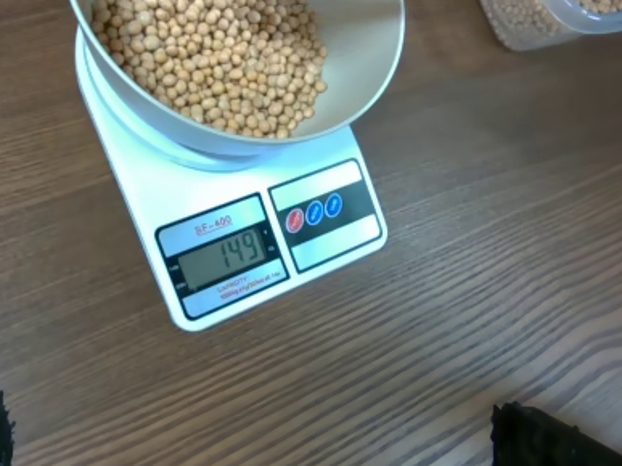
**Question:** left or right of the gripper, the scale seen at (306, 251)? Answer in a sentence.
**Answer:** I'd say right.

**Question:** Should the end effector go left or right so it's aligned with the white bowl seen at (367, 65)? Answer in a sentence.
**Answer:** That's right.

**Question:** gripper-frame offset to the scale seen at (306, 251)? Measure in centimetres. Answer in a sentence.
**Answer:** It's 2.6cm right, 7.3cm down and 21.6cm forward.

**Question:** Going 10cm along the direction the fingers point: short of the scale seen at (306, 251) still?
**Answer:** Yes.

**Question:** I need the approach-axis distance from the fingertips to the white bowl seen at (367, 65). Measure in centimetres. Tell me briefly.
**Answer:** Something like 22.0cm.

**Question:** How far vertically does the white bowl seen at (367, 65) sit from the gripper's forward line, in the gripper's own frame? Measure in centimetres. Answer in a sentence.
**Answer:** Go 3.6cm up.

